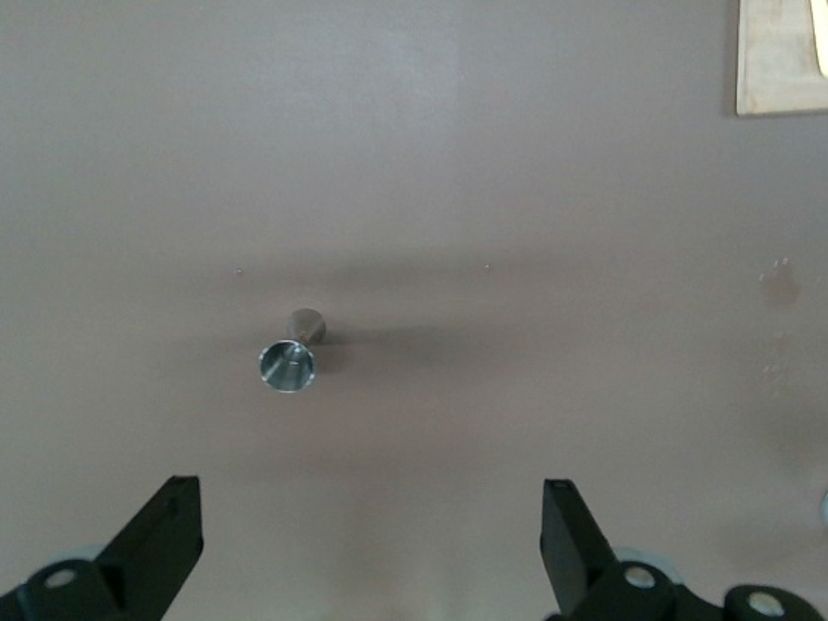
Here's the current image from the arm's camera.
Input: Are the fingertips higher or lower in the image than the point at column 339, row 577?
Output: Higher.
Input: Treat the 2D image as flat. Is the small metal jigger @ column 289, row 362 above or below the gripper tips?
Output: Above.
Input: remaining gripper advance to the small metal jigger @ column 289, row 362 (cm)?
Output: Approximately 33.8cm.
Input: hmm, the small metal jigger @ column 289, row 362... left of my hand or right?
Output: Left.
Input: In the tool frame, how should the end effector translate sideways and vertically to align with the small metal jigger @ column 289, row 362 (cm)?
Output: Left 9.7cm, down 4.9cm.
